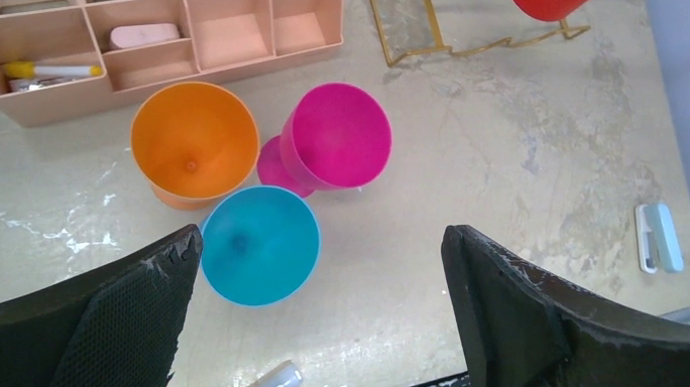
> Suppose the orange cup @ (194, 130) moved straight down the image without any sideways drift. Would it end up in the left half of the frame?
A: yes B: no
A: yes
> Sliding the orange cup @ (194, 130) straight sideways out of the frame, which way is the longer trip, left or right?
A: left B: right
B: right
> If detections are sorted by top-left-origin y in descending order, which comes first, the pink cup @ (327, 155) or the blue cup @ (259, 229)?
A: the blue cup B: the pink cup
A: the blue cup
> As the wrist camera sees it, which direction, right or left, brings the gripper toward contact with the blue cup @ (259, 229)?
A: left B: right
A: left
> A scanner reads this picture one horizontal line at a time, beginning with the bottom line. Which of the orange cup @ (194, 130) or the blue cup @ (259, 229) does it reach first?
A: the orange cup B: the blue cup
B: the blue cup
